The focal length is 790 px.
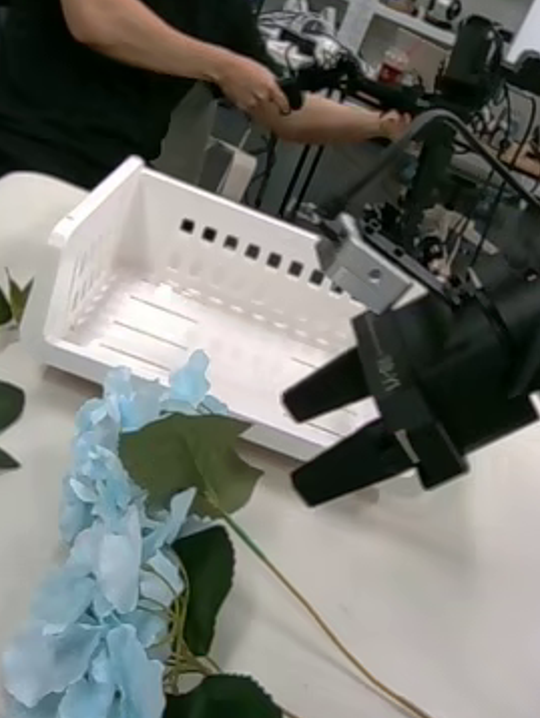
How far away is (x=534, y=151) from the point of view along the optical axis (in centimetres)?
295.1

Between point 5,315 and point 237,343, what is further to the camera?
point 237,343

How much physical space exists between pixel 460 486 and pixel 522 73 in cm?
60.1

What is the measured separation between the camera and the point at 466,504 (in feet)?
2.381

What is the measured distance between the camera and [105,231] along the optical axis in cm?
73.8

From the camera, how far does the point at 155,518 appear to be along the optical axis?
44.3 cm

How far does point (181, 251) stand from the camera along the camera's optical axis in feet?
2.819

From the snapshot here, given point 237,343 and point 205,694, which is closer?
point 205,694

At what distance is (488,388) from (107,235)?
0.481 metres

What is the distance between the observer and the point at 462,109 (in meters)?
1.005

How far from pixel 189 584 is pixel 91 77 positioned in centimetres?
112.3

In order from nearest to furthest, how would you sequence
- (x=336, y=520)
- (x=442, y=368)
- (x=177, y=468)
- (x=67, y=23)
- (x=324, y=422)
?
1. (x=442, y=368)
2. (x=177, y=468)
3. (x=336, y=520)
4. (x=324, y=422)
5. (x=67, y=23)

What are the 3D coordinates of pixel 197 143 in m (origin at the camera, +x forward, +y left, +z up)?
(1.597, 0.148, 0.444)

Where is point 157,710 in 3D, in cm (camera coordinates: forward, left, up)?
(37.0, 5.2, -16.4)

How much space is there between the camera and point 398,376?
379mm

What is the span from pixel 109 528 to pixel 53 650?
0.065 meters

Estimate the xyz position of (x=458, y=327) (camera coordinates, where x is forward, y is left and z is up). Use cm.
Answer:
(37.6, -8.9, 1.5)

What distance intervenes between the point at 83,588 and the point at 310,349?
49.9cm

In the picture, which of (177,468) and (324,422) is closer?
(177,468)

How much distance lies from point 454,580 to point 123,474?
0.319m

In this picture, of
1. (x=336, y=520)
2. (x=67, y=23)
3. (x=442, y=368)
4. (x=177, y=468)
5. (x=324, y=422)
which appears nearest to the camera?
(x=442, y=368)

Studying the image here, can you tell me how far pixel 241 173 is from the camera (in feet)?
5.220

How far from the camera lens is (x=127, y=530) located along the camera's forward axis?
0.412 meters
